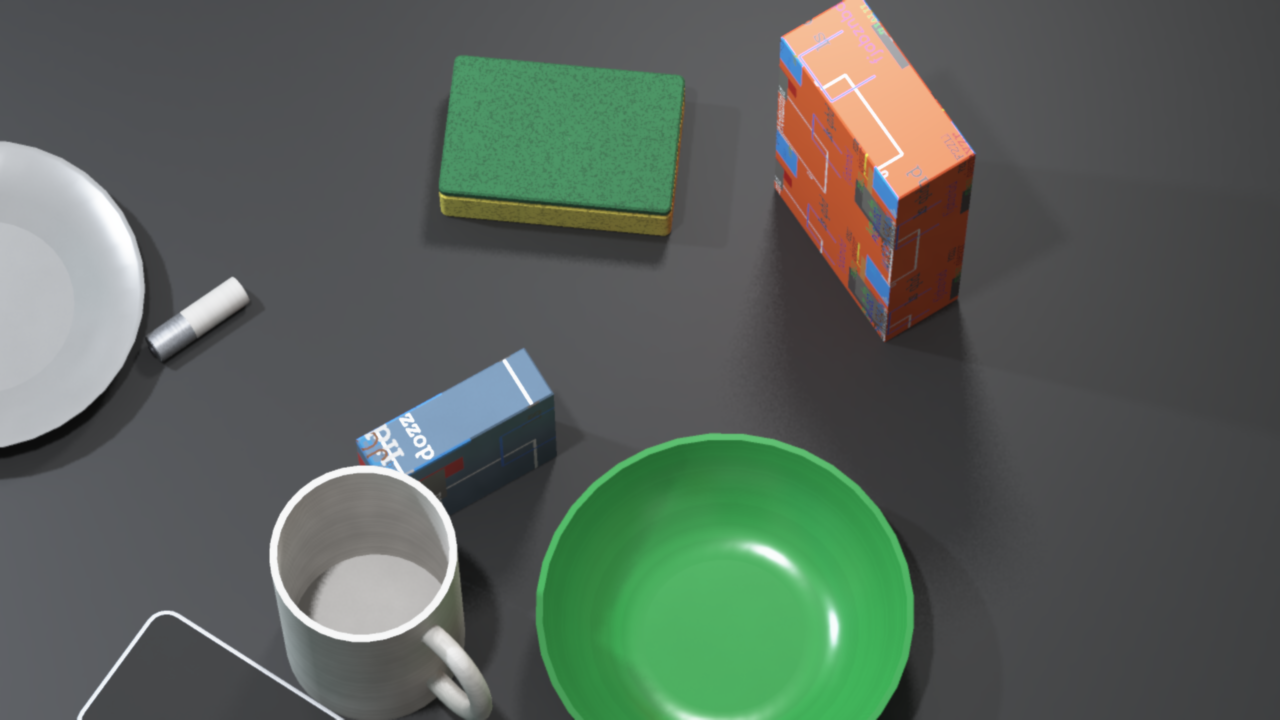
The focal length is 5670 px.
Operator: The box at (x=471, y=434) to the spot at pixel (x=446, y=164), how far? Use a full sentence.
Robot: The actual distance between the box at (x=471, y=434) and the spot at pixel (x=446, y=164) is close to 0.16 m.
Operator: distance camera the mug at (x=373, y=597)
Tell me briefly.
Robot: The mug at (x=373, y=597) sits 2.58 m from the camera.
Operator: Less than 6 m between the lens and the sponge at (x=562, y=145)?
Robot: Yep
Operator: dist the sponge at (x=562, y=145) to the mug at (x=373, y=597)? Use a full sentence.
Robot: The direct distance between the sponge at (x=562, y=145) and the mug at (x=373, y=597) works out to 0.23 m.
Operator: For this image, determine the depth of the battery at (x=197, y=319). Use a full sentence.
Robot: The camera sees the battery at (x=197, y=319) at a depth of 2.62 m.
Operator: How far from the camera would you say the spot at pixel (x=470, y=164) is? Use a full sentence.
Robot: From the lens, the spot at pixel (x=470, y=164) is about 2.63 m away.
